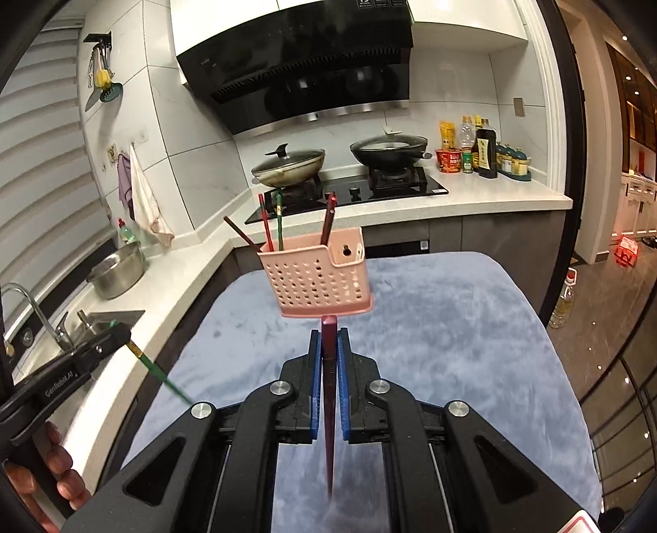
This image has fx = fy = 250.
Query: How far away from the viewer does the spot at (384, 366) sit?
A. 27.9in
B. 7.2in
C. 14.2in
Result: C. 14.2in
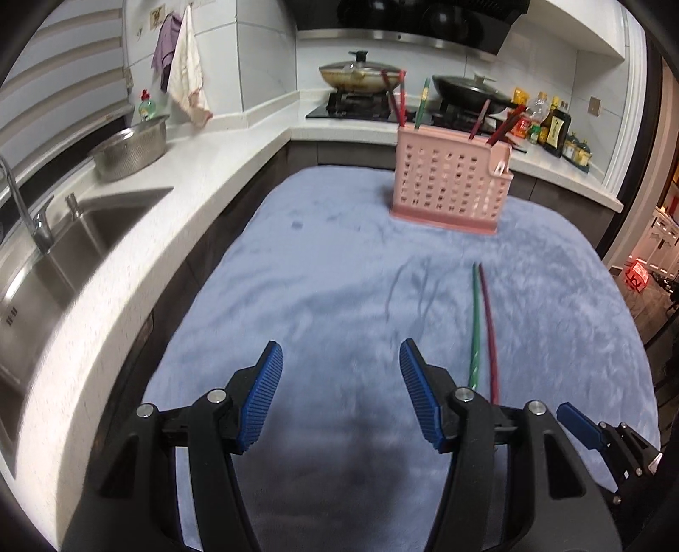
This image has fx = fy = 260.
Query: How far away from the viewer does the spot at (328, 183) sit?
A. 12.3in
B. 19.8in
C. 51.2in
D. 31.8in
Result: B. 19.8in
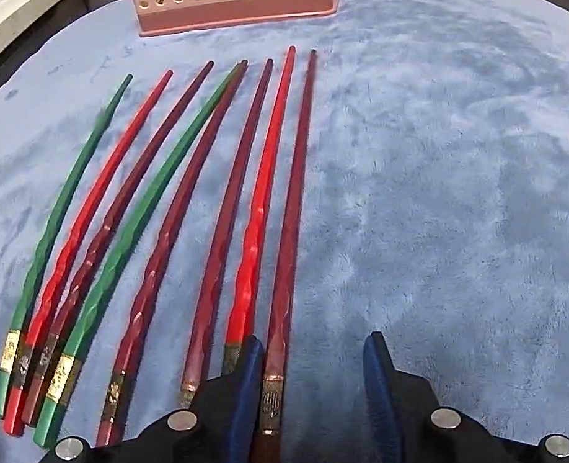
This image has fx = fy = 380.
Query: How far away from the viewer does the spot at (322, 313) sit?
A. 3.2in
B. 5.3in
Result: B. 5.3in
